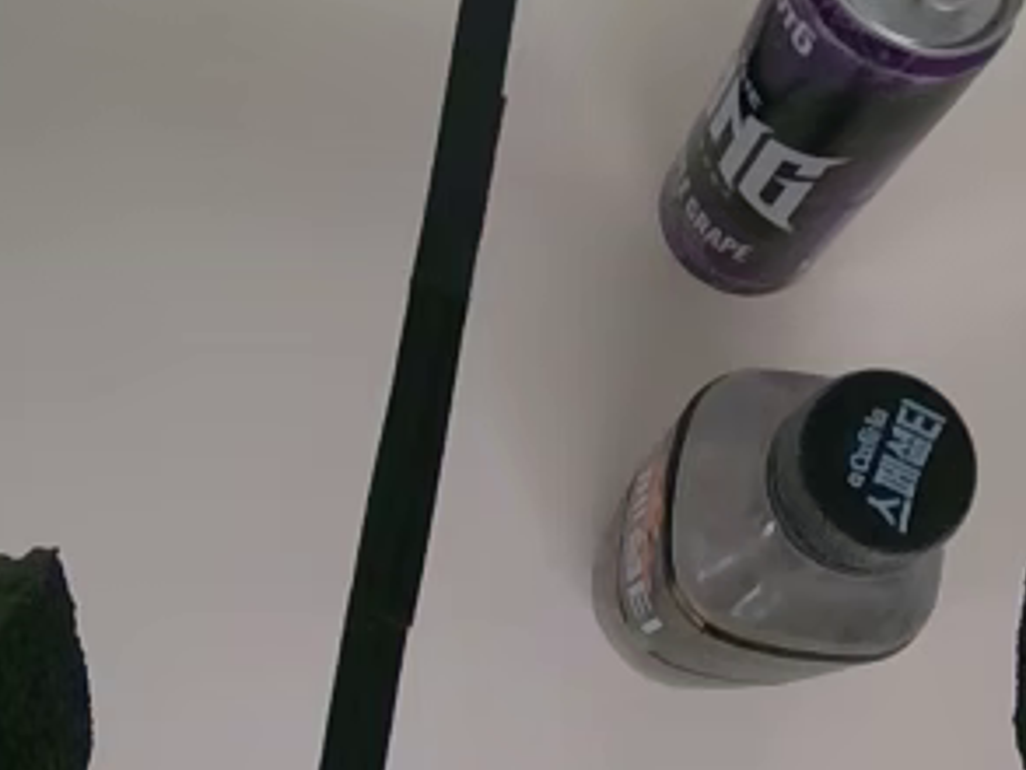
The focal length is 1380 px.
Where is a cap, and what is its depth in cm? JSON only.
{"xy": [870, 470], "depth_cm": 27.2}
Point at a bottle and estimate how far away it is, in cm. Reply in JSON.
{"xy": [782, 523], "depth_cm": 27.9}
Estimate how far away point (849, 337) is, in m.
0.462
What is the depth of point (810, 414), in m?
0.273
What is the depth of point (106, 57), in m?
0.429
